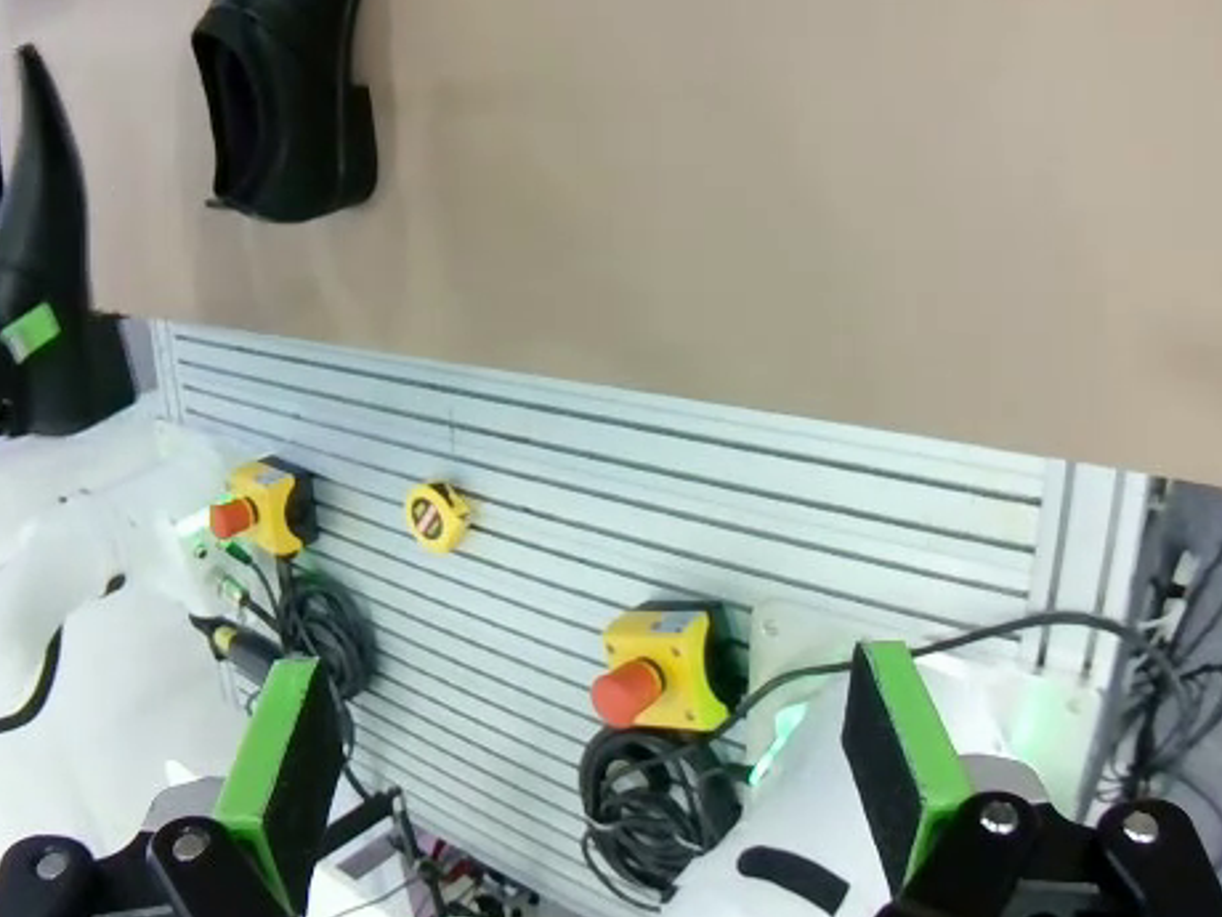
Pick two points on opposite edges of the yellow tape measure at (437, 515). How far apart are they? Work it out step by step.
Actual size ≈ 6.2 cm
Edge pixels: (422, 485), (454, 549)
Size in the image = √((454 − 422)² + (549 − 485)²) = 72 px
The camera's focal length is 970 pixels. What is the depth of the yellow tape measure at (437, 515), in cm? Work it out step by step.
Depth = focal length × actual size ÷ size in the image = 970 × 6.2 ÷ 72 = 83.5 cm
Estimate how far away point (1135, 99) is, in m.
0.317
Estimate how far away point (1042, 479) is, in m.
0.509
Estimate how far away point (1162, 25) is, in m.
0.301
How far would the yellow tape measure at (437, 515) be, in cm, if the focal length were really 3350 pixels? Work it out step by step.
Depth = focal length × actual size ÷ size in the image = 3350 × 6.2 ÷ 72 = 288.5 cm
